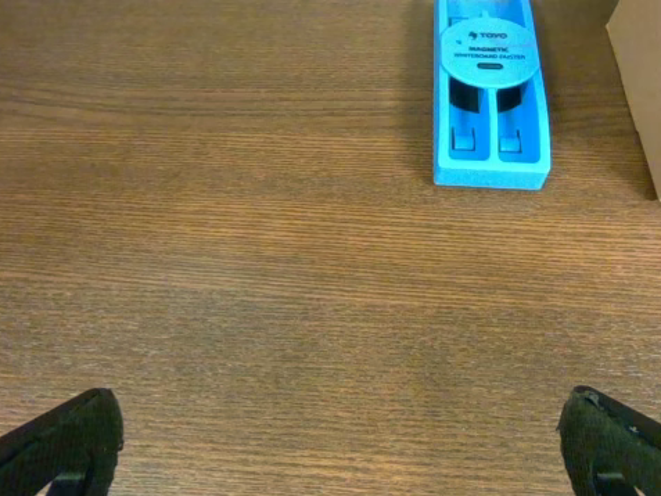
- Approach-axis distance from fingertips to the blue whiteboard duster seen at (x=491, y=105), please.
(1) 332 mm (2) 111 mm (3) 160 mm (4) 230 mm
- 3
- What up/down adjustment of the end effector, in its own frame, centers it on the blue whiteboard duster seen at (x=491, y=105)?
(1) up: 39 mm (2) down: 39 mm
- 1
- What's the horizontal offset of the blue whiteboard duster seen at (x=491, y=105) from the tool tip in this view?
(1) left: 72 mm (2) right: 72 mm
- 2
